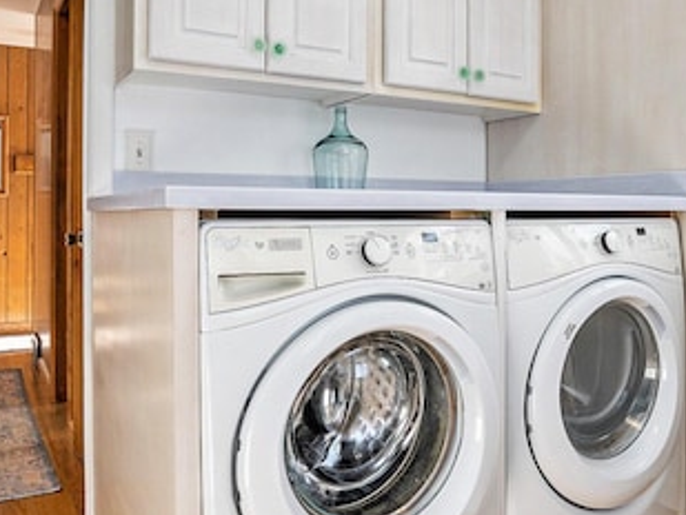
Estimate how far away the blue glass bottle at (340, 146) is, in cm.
223.6
